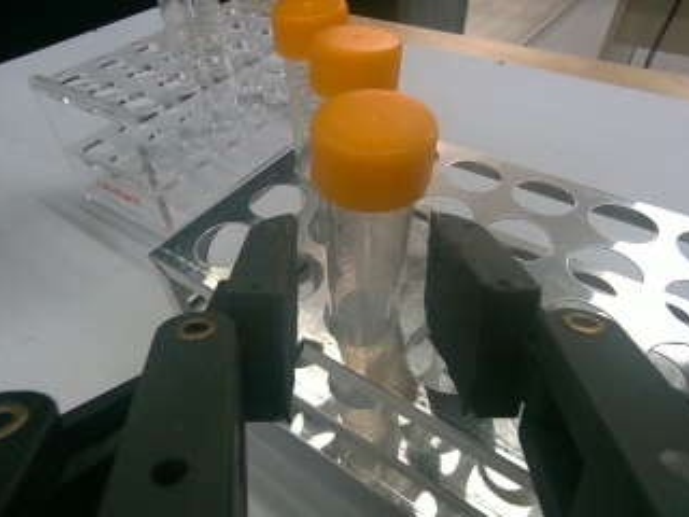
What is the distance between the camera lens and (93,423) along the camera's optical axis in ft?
0.214

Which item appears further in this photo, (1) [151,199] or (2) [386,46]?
(1) [151,199]

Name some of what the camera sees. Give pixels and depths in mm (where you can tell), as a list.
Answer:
- orange screw cap (373, 154): 70 mm
- perforated metal rack (629, 268)

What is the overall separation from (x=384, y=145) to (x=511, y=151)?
0.259 meters

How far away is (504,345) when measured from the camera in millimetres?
76

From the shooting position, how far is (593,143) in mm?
308

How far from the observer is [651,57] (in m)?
1.273

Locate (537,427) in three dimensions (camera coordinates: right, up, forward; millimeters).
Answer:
(30, -26, 73)

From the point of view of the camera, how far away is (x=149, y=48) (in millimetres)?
264

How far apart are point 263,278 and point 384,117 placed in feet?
0.108

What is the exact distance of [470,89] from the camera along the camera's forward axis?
1.207 feet

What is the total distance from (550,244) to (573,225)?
0.037 ft

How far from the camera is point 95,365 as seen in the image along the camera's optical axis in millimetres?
193

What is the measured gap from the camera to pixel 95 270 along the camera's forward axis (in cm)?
23.3

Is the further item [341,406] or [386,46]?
[341,406]

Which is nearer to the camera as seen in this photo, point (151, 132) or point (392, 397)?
point (392, 397)

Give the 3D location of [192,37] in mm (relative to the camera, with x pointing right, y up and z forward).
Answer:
(-89, 129, 270)

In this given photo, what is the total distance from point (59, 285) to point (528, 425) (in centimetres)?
22.8
